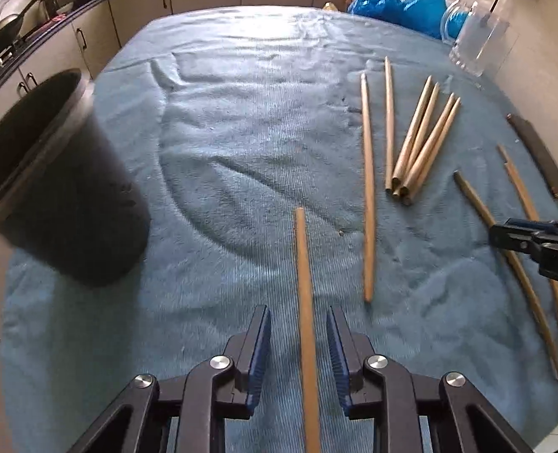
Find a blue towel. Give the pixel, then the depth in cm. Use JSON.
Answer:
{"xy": [239, 132], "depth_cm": 19.2}

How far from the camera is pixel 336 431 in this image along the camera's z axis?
101mm

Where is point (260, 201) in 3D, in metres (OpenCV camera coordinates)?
(-0.012, -0.016, 0.164)

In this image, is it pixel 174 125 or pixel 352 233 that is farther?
pixel 174 125

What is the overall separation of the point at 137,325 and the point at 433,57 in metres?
0.541

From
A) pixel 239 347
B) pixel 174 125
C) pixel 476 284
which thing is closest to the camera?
pixel 239 347

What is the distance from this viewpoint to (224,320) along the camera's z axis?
12.9 centimetres

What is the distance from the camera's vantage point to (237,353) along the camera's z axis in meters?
0.084

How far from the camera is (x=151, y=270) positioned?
0.456 ft

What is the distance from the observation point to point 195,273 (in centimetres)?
14.0

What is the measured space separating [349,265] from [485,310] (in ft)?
0.366

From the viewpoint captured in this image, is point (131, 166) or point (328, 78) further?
point (328, 78)

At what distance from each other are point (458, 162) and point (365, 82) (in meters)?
0.132

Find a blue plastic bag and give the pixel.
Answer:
[402, 2]

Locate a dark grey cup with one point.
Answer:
(53,184)

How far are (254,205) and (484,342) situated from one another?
18.4 cm

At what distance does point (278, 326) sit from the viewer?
0.424 feet

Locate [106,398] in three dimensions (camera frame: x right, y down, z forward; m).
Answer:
(-0.104, 0.095, 0.100)

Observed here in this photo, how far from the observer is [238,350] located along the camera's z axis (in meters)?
0.086

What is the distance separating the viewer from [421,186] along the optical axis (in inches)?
6.90
